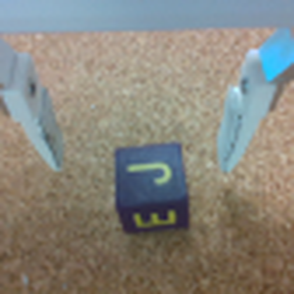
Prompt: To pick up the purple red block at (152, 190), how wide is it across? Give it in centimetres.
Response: About 3.5 cm across.

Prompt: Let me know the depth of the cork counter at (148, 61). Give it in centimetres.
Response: It's 28.3 cm away.

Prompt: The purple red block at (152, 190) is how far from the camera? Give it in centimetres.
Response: Roughly 18.3 cm.

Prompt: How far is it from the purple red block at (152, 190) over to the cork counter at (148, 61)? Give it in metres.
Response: About 0.133 m apart.

